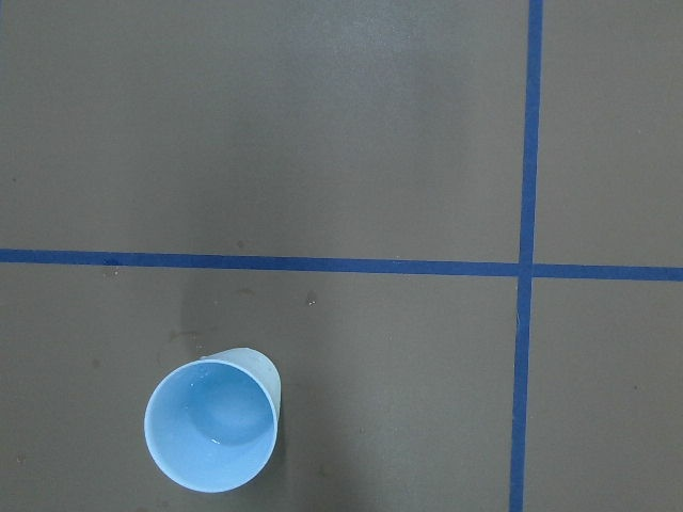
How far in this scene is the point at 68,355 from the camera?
0.360 m

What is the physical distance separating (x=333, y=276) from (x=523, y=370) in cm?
15.2

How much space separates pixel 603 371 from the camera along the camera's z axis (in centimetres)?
35.1

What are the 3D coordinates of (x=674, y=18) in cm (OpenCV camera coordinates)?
(23.4, -16.5, 34.3)

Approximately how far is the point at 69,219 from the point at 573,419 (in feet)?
1.284

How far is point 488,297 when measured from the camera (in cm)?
35.2

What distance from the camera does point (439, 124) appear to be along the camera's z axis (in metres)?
0.349

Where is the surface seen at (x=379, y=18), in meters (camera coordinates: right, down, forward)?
(0.027, -0.167, 0.348)

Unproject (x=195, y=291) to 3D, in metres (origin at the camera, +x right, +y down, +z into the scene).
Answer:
(-0.106, 0.027, 0.357)

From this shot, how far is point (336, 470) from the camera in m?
0.358

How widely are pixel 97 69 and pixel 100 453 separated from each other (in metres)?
0.280

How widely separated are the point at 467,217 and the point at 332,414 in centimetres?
17.2

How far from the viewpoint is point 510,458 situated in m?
0.354

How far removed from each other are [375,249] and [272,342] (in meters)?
0.100

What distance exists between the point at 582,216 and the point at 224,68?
0.275 metres

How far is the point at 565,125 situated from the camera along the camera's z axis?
0.347 m

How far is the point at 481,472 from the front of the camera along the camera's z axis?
0.355m

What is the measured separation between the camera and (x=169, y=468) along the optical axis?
0.922 feet
